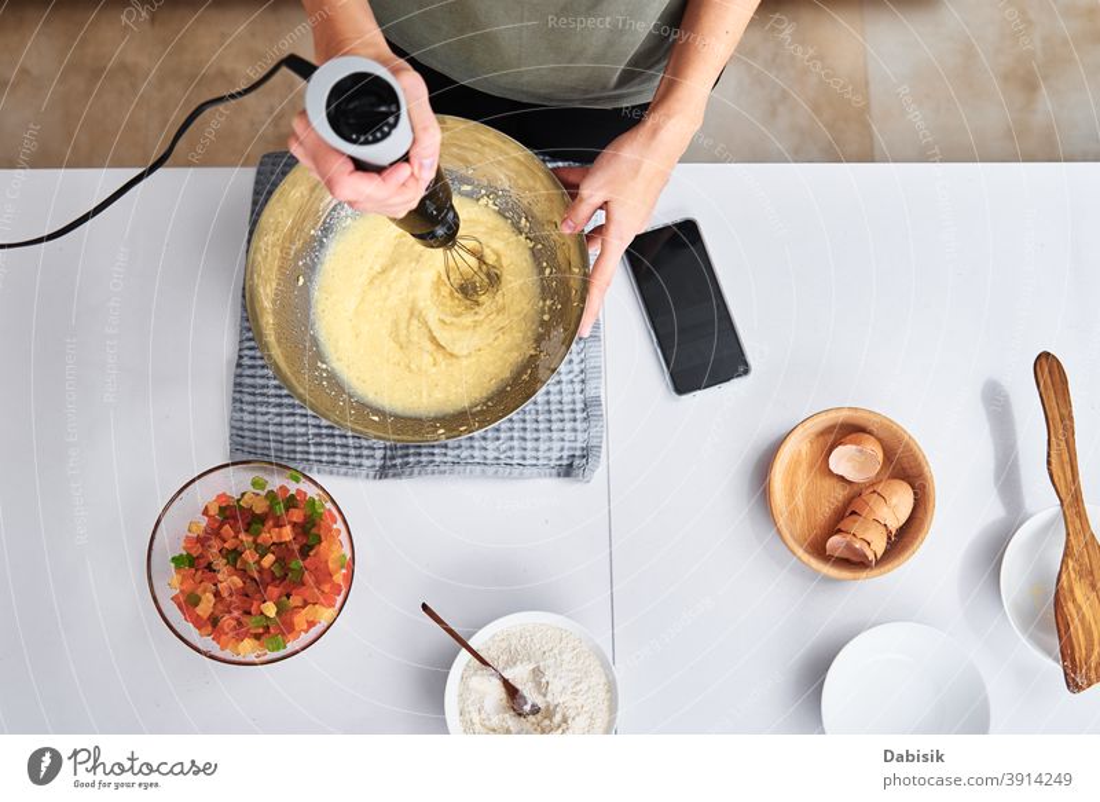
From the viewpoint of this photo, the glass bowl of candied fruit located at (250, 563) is 103 centimeters away.
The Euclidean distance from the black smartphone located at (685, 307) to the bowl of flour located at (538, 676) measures 37 centimeters.
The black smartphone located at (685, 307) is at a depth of 114 centimeters.
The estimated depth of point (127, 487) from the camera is 112 centimeters.
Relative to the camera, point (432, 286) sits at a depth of 102 centimeters.
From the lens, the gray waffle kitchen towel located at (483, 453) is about 110 centimeters away.
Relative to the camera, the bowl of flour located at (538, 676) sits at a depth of 107 centimeters.
